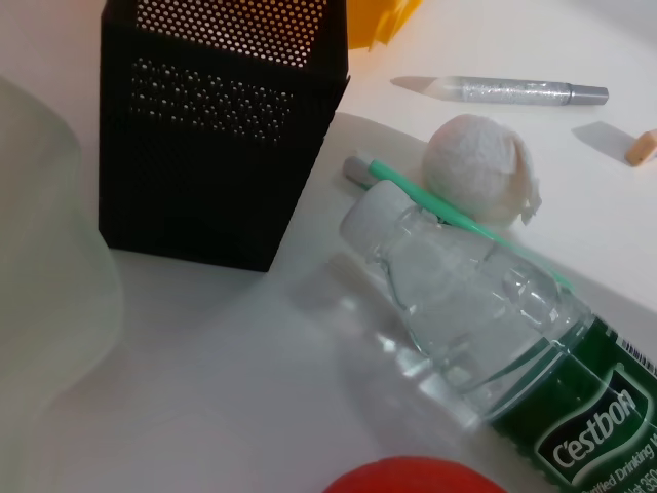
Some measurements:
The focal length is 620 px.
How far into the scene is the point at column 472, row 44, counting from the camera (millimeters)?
I'd say 418 mm.
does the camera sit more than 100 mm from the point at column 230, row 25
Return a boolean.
true
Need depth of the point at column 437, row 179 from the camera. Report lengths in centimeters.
Roughly 30.4 cm from the viewpoint.
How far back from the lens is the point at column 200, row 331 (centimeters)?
Approximately 24.8 cm.
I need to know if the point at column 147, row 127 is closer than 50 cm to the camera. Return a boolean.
true
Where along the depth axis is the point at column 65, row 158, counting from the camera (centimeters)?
Around 21.9 cm.
